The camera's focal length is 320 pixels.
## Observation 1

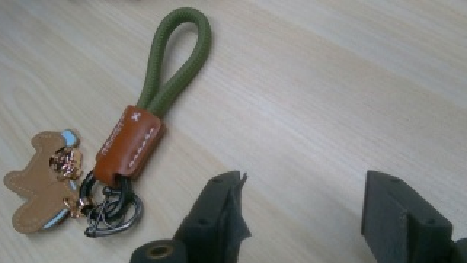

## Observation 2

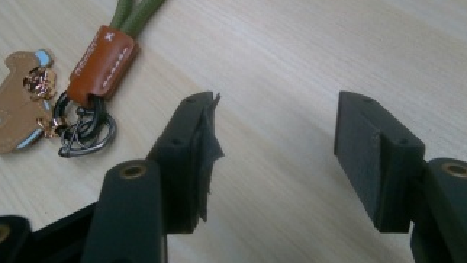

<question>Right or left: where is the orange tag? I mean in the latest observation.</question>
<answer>left</answer>
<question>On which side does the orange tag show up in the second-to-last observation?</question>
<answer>left</answer>
